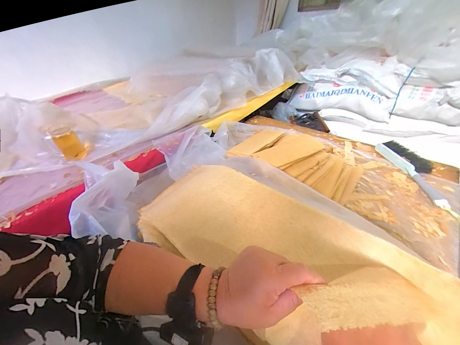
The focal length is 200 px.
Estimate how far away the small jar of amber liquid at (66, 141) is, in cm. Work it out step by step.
Edges: (57, 128), (80, 159)
Real size parallel to the image plane ~ 15.5 cm
Apparent size = sqrt((80 - 57)**2 + (159 - 128)**2) = 39 px
Depth = focal length * real size / apparent size = 200 * 15.5 / 39 = 79.5 cm
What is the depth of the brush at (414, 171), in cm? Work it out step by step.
Edges: (379, 143), (450, 208)
Real size parallel to the image plane ~ 37.8 cm
Apparent size = sqrt((450 - 379)**2 + (208 - 143)**2) = 96 px
Depth = focal length * real size / apparent size = 200 * 37.8 / 96 = 78.7 cm
